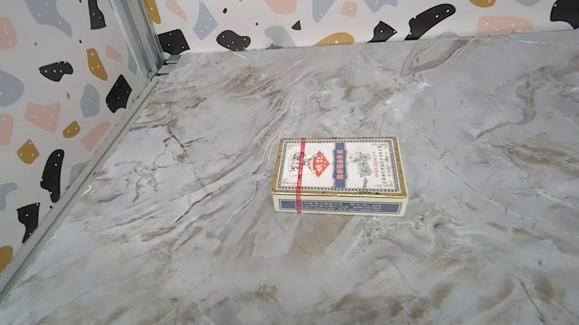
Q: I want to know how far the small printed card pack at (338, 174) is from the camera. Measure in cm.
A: 22.4
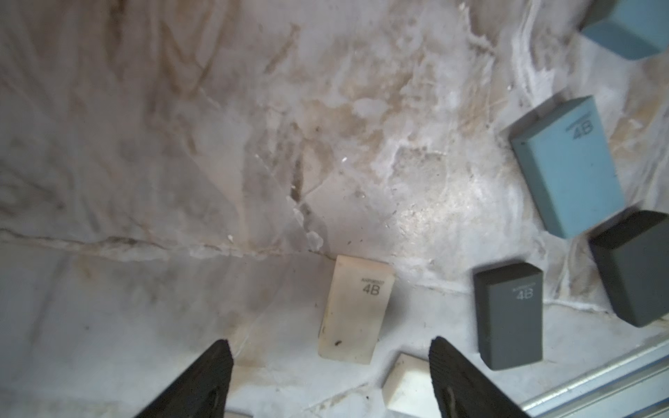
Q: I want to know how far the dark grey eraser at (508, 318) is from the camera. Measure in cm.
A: 10.0
